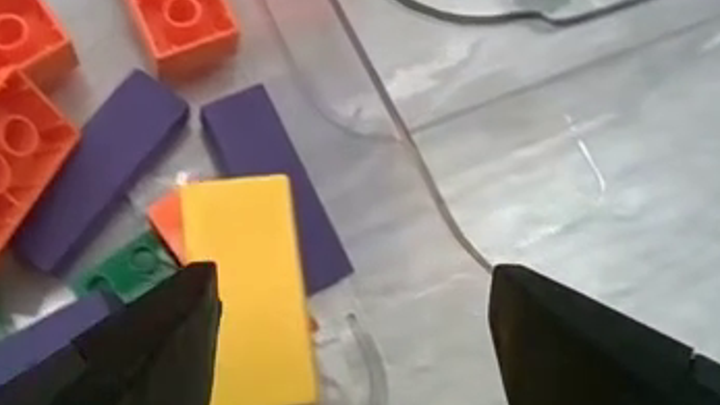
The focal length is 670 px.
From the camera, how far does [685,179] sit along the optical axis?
293mm

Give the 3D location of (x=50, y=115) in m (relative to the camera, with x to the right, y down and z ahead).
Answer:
(-0.102, -0.029, 0.210)

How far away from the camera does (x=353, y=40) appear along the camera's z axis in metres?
0.28

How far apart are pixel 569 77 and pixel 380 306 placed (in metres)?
0.13

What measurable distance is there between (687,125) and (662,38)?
41mm

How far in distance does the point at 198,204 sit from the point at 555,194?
0.15 meters

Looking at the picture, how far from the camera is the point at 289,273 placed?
198 millimetres

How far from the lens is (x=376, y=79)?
27.3 centimetres

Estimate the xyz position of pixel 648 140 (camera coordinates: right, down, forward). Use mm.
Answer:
(118, -26, 294)

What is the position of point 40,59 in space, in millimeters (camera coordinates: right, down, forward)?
(-109, -49, 216)

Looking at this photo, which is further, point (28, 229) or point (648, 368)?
point (28, 229)

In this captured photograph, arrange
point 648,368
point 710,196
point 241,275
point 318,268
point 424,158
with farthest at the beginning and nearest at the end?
point 710,196 > point 424,158 > point 318,268 > point 241,275 > point 648,368

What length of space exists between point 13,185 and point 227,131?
72 mm

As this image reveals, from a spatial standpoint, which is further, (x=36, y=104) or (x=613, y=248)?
(x=613, y=248)

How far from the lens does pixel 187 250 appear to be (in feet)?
0.64

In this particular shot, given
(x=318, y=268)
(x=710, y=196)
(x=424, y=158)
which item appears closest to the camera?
(x=318, y=268)

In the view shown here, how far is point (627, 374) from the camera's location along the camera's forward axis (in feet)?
0.24

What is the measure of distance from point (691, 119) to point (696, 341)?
0.305 ft

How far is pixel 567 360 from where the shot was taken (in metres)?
0.09

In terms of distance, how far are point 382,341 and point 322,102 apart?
3.71 inches

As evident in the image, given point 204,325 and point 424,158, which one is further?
point 424,158

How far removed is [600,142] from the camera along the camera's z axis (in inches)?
11.37

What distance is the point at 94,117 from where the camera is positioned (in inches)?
8.79
